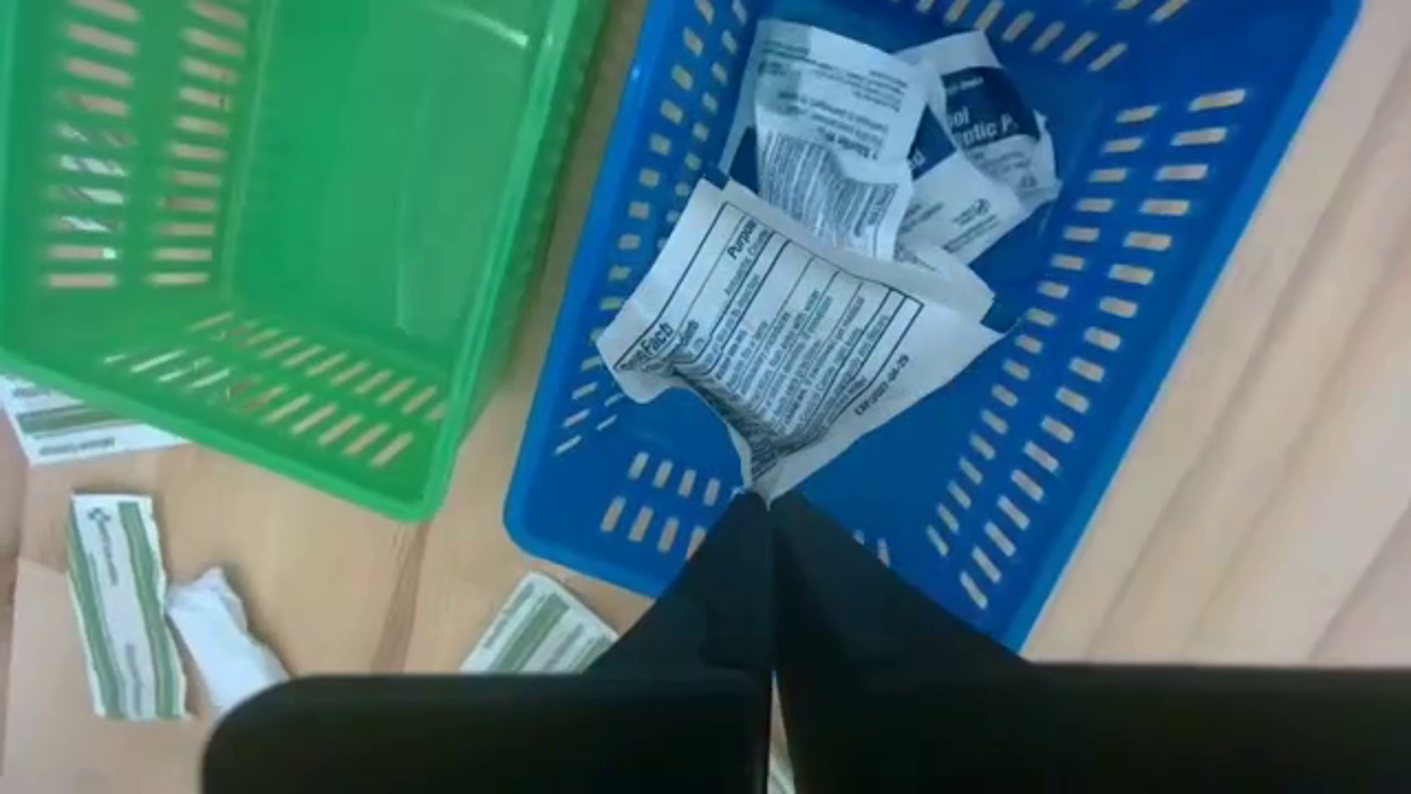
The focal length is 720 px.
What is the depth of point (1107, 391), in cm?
14.3
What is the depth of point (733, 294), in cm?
10.6
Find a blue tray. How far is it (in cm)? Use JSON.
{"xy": [1169, 80], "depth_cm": 14.8}
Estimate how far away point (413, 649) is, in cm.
23.4
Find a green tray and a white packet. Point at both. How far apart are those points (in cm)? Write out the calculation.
Green tray: pixel (281, 164), depth ≈ 19.9 cm
White packet: pixel (810, 334), depth ≈ 10.5 cm
Offset across the image ≈ 14.5 cm
Depth offset = 19.9 - 10.5 = 9.4 cm
Straight-line distance = √(offset across the image² + depth offset²) = √(14.5² + 9.4²) = 17.3 cm
